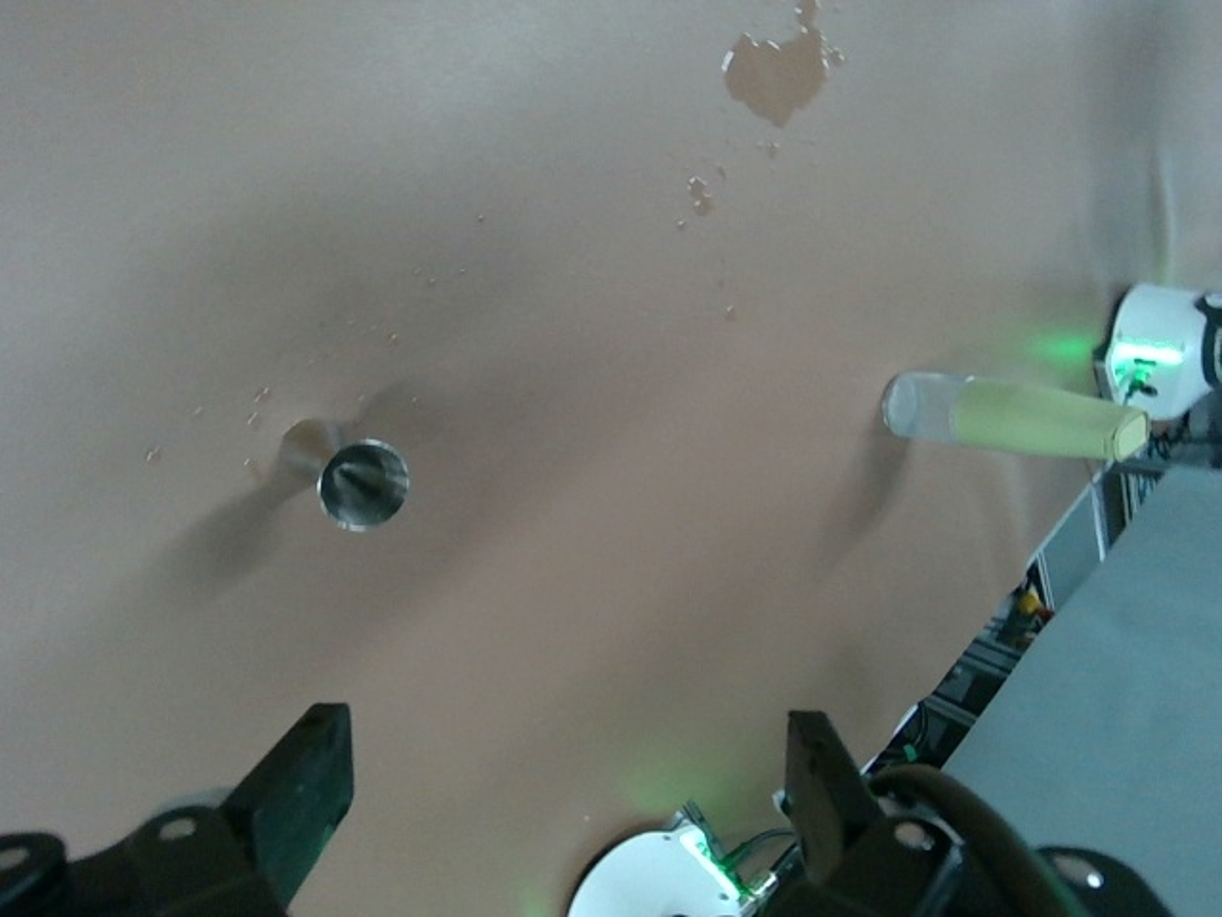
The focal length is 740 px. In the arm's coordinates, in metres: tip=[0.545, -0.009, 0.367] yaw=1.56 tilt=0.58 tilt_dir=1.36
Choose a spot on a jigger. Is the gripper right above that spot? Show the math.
Jigger: at (354, 482)
Spot straight below the gripper: (282, 474)
Error right in the picture ≈ 0.017 m
Error up in the picture ≈ 0.013 m
Picture right, in the arm's axes = (cos(yaw), sin(yaw)) = (cos(1.56), sin(1.56)) = (0.011, 1.000)
Picture up, in the arm's axes = (-sin(yaw), cos(yaw)) = (-1.000, 0.011)
Move = error right × picture right + error up × picture up = 0.017 × (0.011, 1.000) + 0.013 × (-1.000, 0.011) = (-0.013, 0.017) m
Target = tip + move = (0.545, -0.009) + (-0.013, 0.017) = (0.532, 0.008) m
Length of the move = √((-0.013)² + 0.017²) = 0.021 m
Lined up (within 0.02 m)? 0.021 ≥ 0.02, so no
